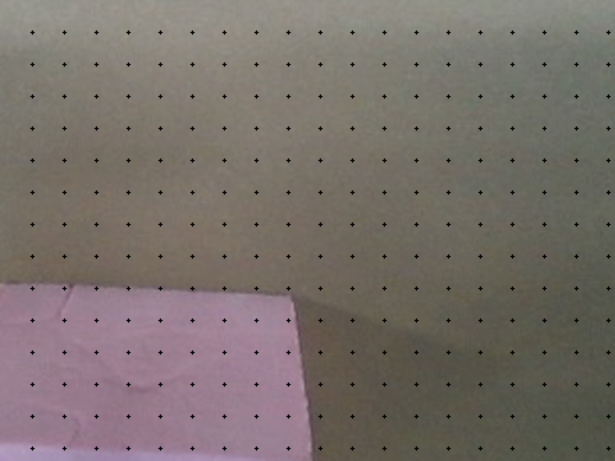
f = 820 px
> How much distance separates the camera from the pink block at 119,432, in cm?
12.3
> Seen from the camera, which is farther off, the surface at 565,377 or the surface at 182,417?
surface at 565,377
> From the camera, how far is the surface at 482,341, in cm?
18.6
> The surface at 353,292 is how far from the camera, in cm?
17.8
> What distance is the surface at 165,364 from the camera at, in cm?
14.3
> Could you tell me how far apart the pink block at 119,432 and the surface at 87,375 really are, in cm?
1.7
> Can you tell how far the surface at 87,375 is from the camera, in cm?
13.6
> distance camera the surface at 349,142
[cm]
16.7
